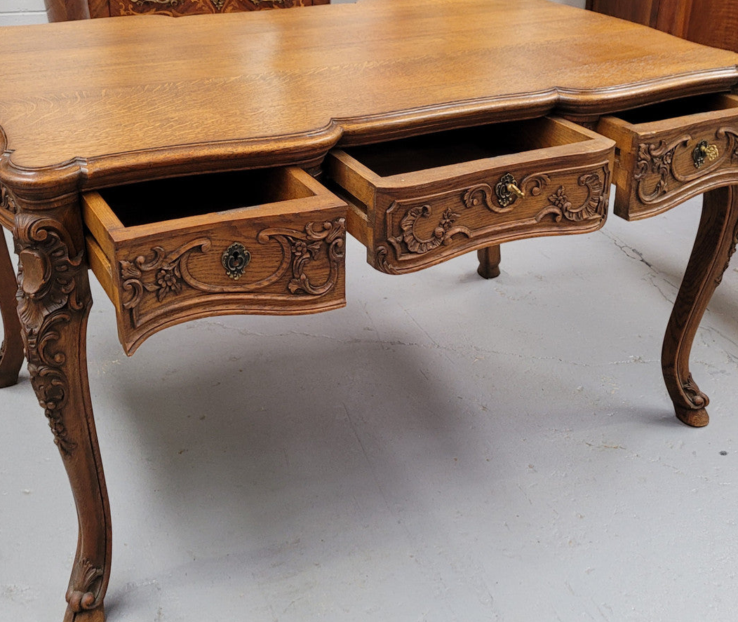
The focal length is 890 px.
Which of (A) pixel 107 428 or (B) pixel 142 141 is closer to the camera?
(B) pixel 142 141

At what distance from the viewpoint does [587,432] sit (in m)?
1.70

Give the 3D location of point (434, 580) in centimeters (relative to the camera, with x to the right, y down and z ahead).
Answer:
(10, 40, 135)

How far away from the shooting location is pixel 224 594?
1321 mm

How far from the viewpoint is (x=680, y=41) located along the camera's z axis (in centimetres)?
161

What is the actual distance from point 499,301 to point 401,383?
1.44 ft

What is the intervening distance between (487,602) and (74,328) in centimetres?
71

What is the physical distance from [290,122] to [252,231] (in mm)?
224

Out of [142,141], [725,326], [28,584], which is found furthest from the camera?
[725,326]

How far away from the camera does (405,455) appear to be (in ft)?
5.33

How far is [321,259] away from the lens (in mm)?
1090

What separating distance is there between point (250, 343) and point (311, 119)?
0.83 m

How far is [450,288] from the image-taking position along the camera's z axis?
220cm

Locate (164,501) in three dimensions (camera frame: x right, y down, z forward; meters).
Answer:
(-0.34, 0.32, 1.50)

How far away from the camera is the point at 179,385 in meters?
1.80

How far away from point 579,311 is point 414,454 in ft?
2.26

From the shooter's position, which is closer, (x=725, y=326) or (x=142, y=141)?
(x=142, y=141)

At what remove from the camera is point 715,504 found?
1522 mm

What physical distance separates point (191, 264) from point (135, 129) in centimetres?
24

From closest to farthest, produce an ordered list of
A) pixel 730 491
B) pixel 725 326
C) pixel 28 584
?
1. pixel 28 584
2. pixel 730 491
3. pixel 725 326

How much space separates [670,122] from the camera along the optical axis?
1337mm

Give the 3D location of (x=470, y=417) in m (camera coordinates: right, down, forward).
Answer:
(0.19, 0.20, 1.73)

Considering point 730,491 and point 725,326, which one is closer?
point 730,491
